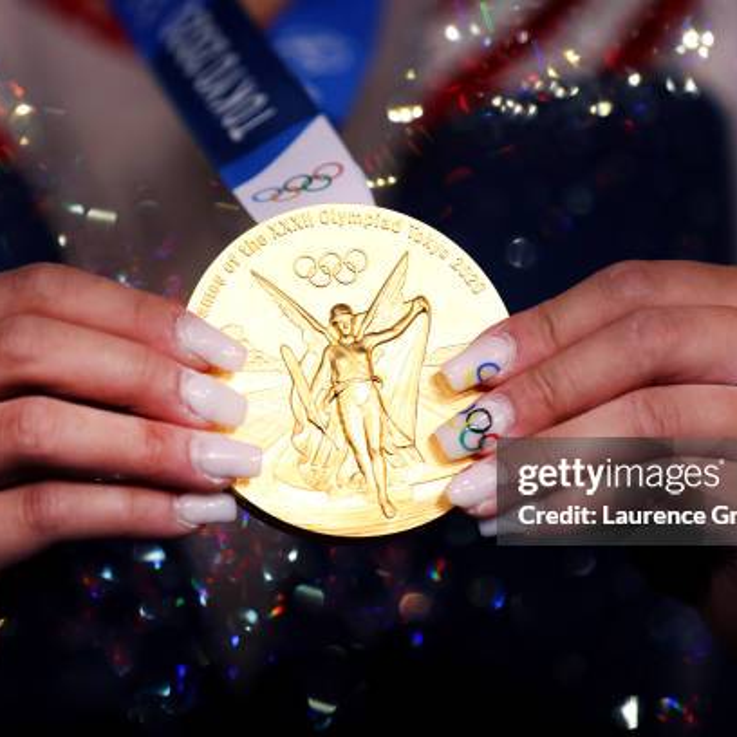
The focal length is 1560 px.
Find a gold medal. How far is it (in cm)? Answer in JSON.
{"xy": [347, 360], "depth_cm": 40.4}
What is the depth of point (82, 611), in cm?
47.8
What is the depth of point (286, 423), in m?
0.398
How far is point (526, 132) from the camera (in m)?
0.529
